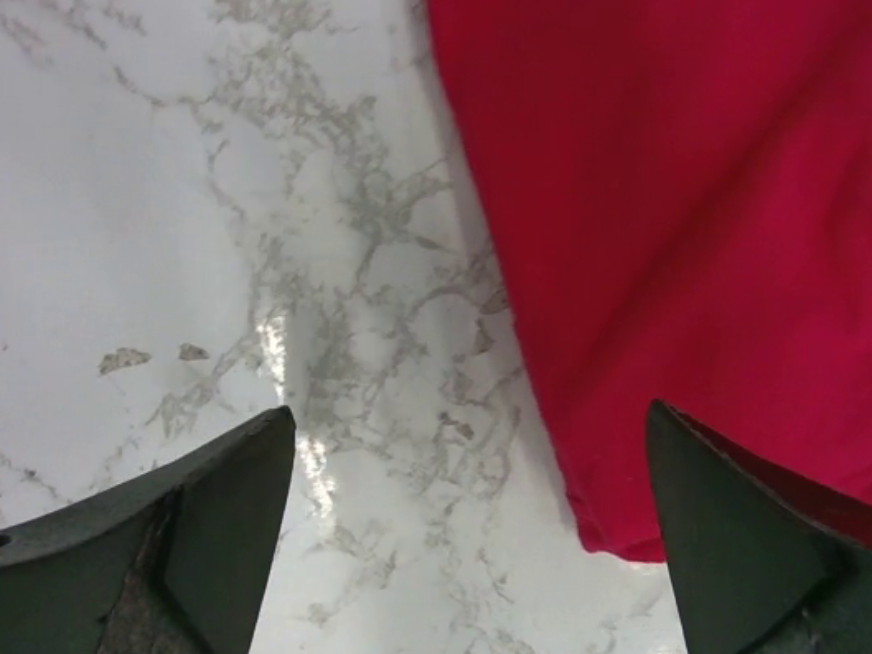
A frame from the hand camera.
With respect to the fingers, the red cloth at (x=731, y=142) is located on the right.
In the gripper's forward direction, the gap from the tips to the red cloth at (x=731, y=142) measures 81mm.
